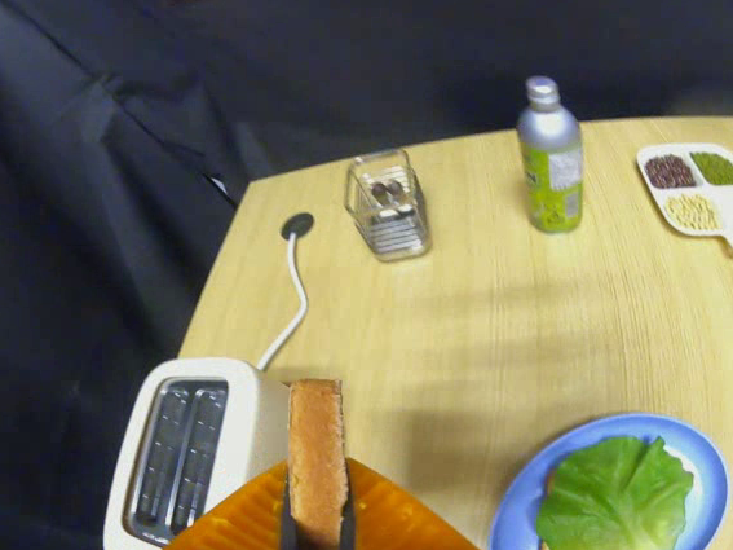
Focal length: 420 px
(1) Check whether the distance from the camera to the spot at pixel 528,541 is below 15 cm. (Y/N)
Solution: N.
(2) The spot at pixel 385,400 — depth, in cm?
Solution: 39.8 cm.
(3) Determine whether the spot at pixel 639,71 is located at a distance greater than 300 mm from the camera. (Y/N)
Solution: Y.
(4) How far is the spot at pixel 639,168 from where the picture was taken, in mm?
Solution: 450 mm.
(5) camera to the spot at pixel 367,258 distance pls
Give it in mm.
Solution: 532 mm.
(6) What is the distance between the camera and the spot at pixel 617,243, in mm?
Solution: 407 mm.
